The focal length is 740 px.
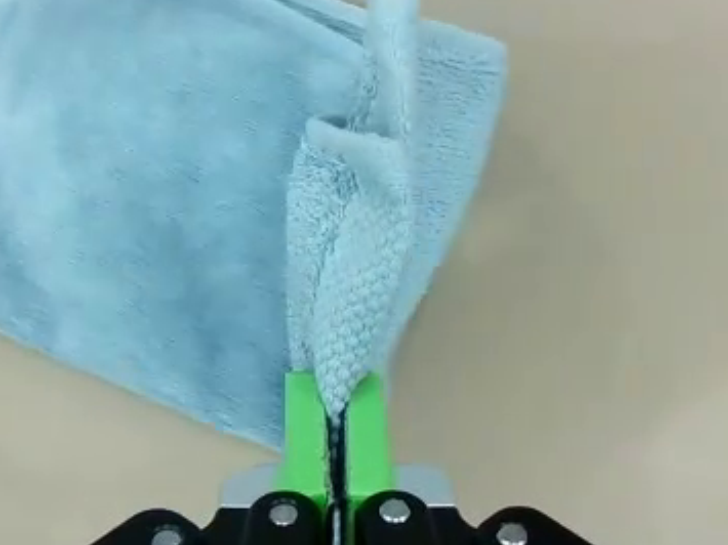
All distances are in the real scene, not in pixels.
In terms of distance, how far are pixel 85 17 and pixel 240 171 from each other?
8.7 cm

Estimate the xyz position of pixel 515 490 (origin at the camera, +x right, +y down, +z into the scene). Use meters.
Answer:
(0.068, 0.098, 0.321)

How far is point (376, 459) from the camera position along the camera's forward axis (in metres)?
0.121

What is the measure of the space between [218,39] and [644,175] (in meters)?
0.184

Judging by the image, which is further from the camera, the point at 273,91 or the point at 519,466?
the point at 519,466

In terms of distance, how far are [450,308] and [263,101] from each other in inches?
4.37

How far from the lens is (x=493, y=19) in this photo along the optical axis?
281mm

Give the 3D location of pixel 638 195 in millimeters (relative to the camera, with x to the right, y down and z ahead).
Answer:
(117, -31, 301)

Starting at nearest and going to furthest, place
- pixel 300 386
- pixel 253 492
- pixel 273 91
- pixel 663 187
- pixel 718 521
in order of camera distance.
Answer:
1. pixel 253 492
2. pixel 300 386
3. pixel 273 91
4. pixel 663 187
5. pixel 718 521

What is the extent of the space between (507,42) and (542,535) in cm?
22.6

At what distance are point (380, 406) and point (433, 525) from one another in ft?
0.096

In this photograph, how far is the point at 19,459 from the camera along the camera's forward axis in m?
0.296

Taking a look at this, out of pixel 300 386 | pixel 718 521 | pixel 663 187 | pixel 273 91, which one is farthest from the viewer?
pixel 718 521

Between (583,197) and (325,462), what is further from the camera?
(583,197)

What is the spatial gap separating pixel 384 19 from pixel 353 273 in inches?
1.89

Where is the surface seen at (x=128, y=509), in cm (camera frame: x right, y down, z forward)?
(-10.2, 10.5, 30.5)

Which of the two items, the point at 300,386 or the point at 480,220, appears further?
the point at 480,220

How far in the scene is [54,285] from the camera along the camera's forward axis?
0.282 m

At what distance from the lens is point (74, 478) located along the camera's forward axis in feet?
0.983

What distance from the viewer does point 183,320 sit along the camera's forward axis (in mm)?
290

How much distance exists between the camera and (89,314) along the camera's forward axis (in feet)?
0.939

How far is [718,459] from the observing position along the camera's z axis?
1.086ft

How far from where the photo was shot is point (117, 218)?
28.0 cm
